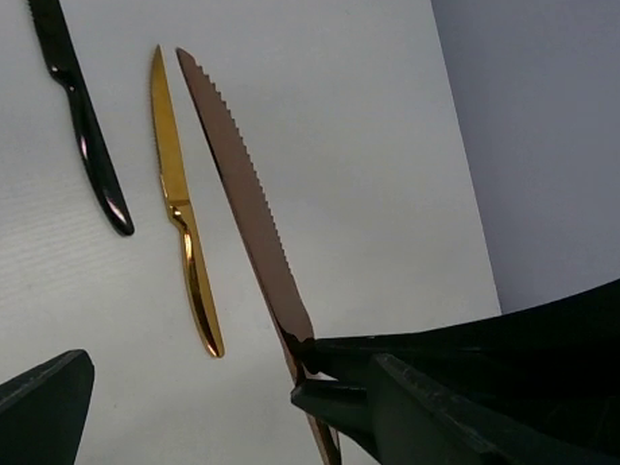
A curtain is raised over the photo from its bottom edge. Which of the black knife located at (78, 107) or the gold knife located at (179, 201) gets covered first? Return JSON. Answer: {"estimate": "the gold knife"}
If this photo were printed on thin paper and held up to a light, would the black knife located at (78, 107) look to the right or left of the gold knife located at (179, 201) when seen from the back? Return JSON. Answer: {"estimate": "right"}
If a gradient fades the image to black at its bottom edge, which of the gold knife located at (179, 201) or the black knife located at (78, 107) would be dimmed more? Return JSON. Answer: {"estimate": "the gold knife"}
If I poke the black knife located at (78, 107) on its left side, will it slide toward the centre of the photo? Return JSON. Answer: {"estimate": "yes"}
